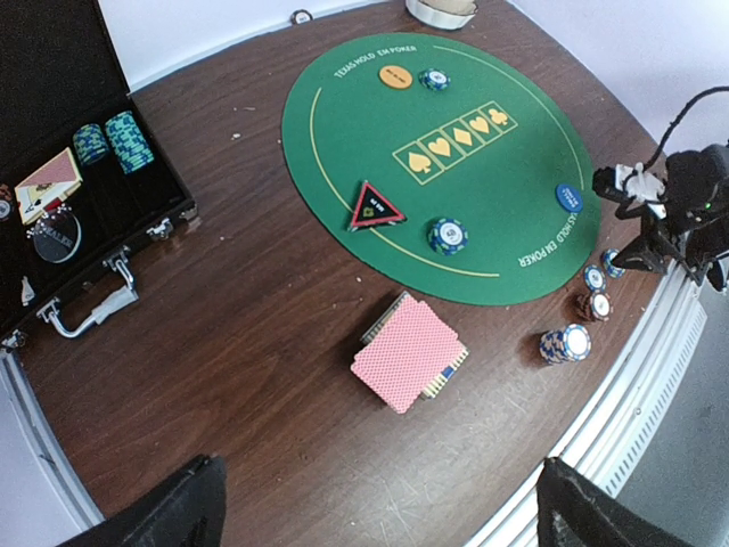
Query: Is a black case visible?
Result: yep
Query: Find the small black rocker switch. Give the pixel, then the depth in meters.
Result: I can't answer that: there isn't a small black rocker switch in the photo.
